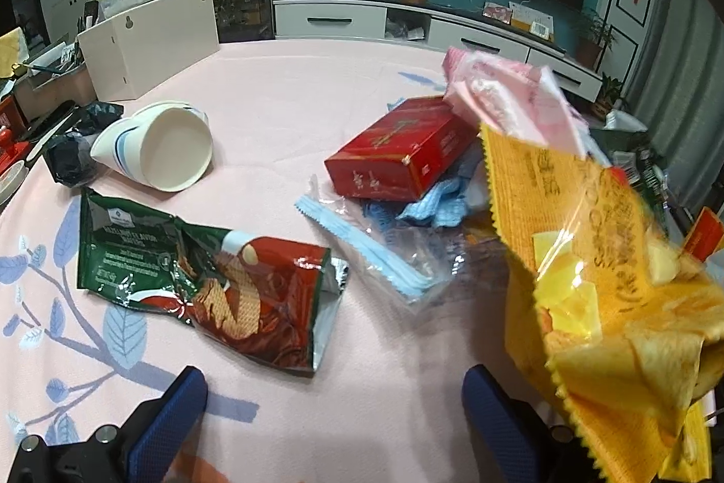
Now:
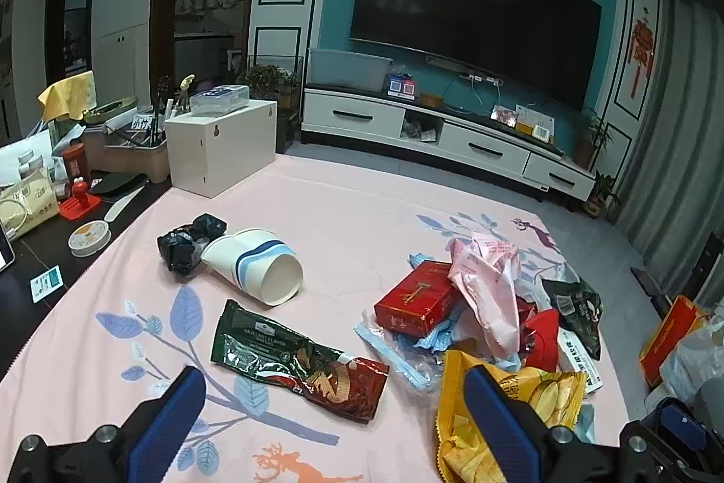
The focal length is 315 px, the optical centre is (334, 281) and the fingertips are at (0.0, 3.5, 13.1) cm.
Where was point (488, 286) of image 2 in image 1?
[517, 103]
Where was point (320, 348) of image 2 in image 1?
[193, 230]
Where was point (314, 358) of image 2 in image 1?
[193, 255]
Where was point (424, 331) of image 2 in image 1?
[415, 189]
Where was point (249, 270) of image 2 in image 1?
[126, 145]
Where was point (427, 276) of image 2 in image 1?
[413, 113]
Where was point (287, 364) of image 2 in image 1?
[169, 273]
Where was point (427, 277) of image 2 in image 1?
[413, 114]
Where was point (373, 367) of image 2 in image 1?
[292, 255]
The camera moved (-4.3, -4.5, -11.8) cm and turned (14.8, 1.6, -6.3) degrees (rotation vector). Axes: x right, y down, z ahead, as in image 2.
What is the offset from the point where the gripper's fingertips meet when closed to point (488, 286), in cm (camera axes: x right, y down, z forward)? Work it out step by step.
In image 1: (517, 103)
Lens distortion: too large to triangulate
Depth by eye ~ 24.1 cm
Right of the camera ~ 12.9 cm
Down from the camera ~ 0.5 cm
Offset = (right, down, depth) - fingertips = (12.9, 0.5, 24.1) - (0.0, 3.5, 13.1) = (12.9, -3.0, 11.0) cm
Would the fingertips close on that exact spot? no
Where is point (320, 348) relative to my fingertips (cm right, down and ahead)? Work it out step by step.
In image 1: (193, 230)
Lens distortion: small
With the camera's turn undone = (193, 230) rotated by (-14.8, -1.6, 6.3) degrees = (186, 296)
Disparity in x = 186 - 320 = -134 px
Pixels from centre = 186 - 334 = -148 px
Depth = (focal length * move right - pixels from centre * move ahead) / disparity = (315 * (-4.3) - (-148) * (-11.8)) / (-134) = (-1354.5 - 1746.4) / (-134) = -3100.9 / (-134) = 23.1 cm
Right of the camera = (x - centre x) * depth / focal length = (320 - 334) * 23.1 / 315 = -1.0 cm
Down from the camera = (y - centre y) * depth / focal length = (348 - 281) * 23.1 / 315 = 4.9 cm
Offset = (right, down, depth) - fingertips = (-1.0, 4.9, 23.1) - (0.0, 3.5, 13.1) = (-1.0, 1.4, 10.0) cm
Would the fingertips close on that exact spot? no
